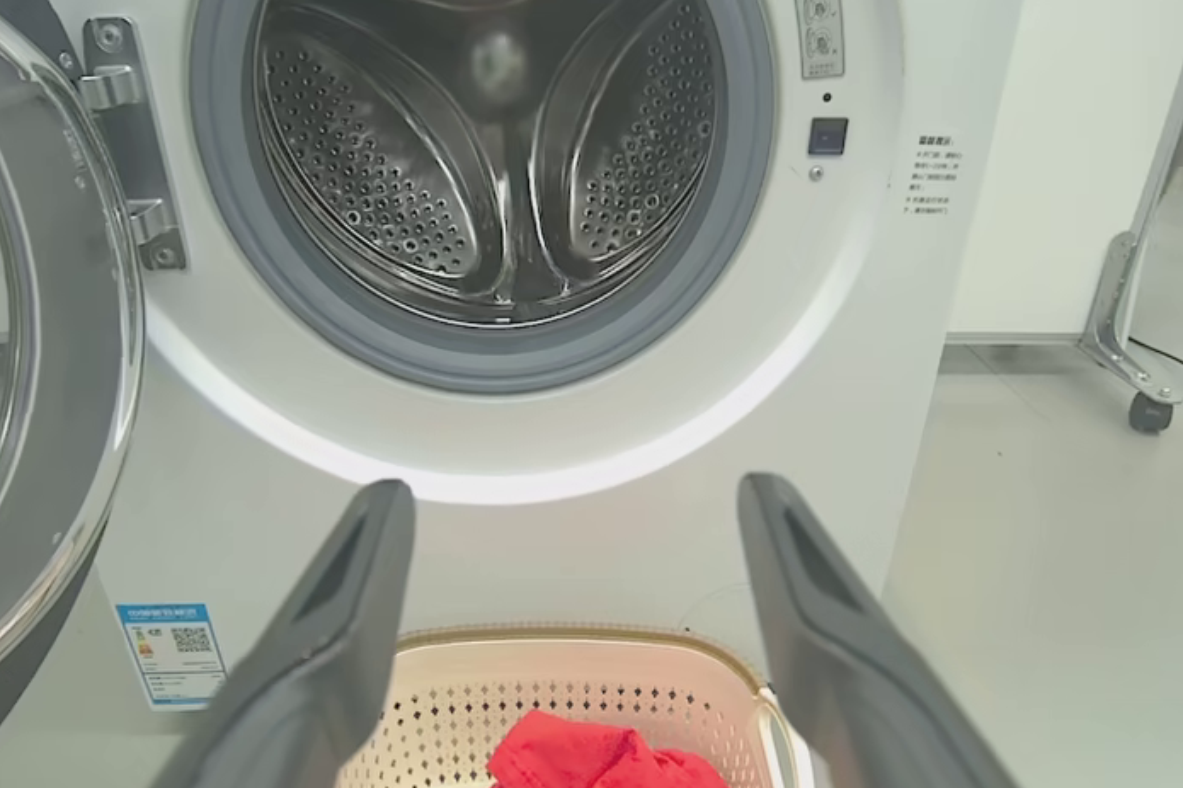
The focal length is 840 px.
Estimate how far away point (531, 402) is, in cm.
53.2
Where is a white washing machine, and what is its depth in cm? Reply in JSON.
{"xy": [571, 11], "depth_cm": 48.1}
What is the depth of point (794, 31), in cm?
43.3
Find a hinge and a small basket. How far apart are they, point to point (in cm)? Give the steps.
Hinge: pixel (118, 92), depth ≈ 41.2 cm
Small basket: pixel (662, 683), depth ≈ 54.4 cm
Gap across the image ≈ 44.5 cm
Depth gap = 54.4 - 41.2 = 13.2 cm
Total distance = √(gap across the image² + depth gap²) = √(44.5² + 13.2²) = 46.4 cm
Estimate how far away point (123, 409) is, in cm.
33.5
